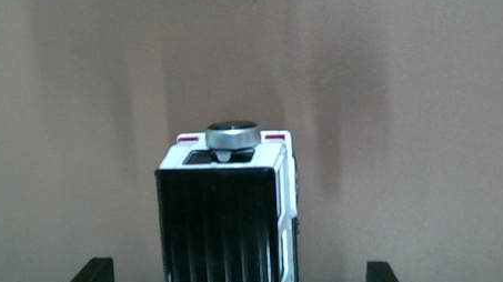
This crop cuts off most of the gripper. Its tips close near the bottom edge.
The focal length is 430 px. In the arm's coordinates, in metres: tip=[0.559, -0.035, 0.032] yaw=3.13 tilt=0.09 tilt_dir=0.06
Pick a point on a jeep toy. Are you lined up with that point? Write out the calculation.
Jeep toy: at (231, 245)
Where the gripper would land: (244, 270)
Gap right in the image ≈ 0.001 m
Gap up in the image ≈ 0.022 m
Image right, in the arm's axes = (cos(yaw), sin(yaw)) = (cos(3.13), sin(3.13)) = (-1.000, 0.012)
Image up, in the arm's axes = (-sin(yaw), cos(yaw)) = (-0.012, -1.000)
Move = gap right × image right + gap up × image up = 0.001 × (-1.000, 0.012) + 0.022 × (-0.012, -1.000) = (-0.001, -0.022) m
Goal = tip + move = (0.559, -0.035) + (-0.001, -0.022) = (0.558, -0.057) m
Distance to move = √((-0.001)² + (-0.022)²) = 0.022 m
Lined up (within 0.02 m)? 0.022 ≥ 0.02, so no
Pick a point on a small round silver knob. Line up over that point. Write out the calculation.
Small round silver knob: at (233, 138)
Where the gripper would land: (244, 270)
Gap right in the image ≈ 0.000 m
Gap up in the image ≈ 0.054 m
Image right, in the arm's axes = (cos(yaw), sin(yaw)) = (cos(3.13), sin(3.13)) = (-1.000, 0.012)
Image up, in the arm's axes = (-sin(yaw), cos(yaw)) = (-0.012, -1.000)
Move = gap right × image right + gap up × image up = 0.000 × (-1.000, 0.012) + 0.054 × (-0.012, -1.000) = (-0.001, -0.054) m
Goal = tip + move = (0.559, -0.035) + (-0.001, -0.054) = (0.558, -0.089) m
Distance to move = √((-0.001)² + (-0.054)²) = 0.054 m
Lined up already (within 0.02 m)? 0.054 ≥ 0.02, so no
